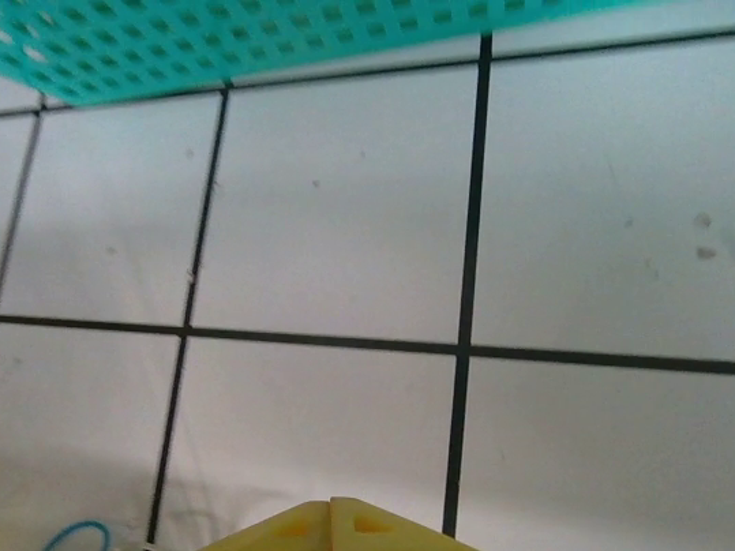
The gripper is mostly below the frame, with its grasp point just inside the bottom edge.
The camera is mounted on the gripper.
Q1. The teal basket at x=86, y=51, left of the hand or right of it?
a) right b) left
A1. b)

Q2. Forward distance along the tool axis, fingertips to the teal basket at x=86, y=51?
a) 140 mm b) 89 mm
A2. a)

